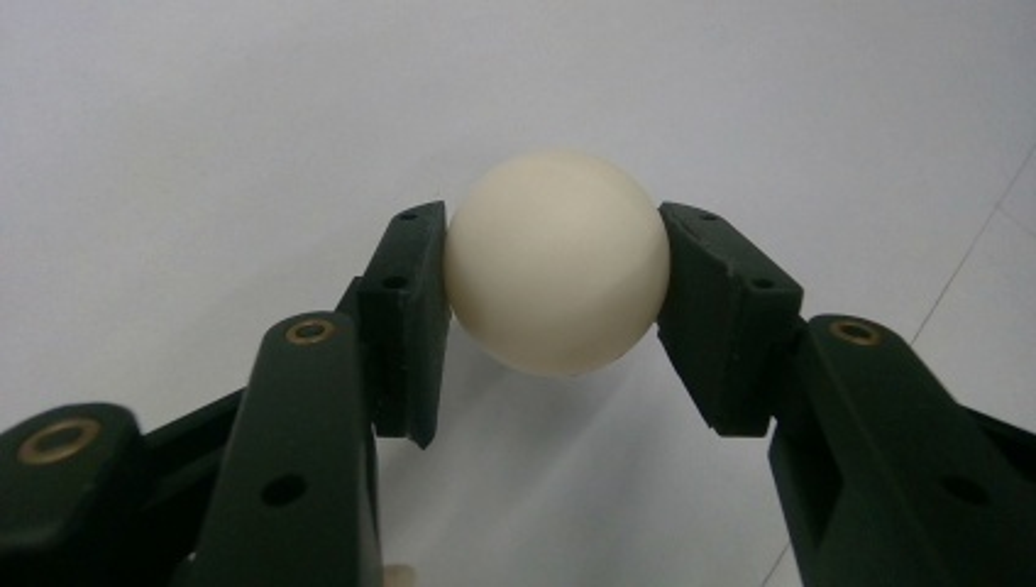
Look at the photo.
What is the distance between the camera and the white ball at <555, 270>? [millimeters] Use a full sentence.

Seen from the camera, the white ball at <555, 270> lies at a depth of 94 mm.

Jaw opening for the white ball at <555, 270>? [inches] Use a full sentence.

The real width of the white ball at <555, 270> is roughly 1.7 in.

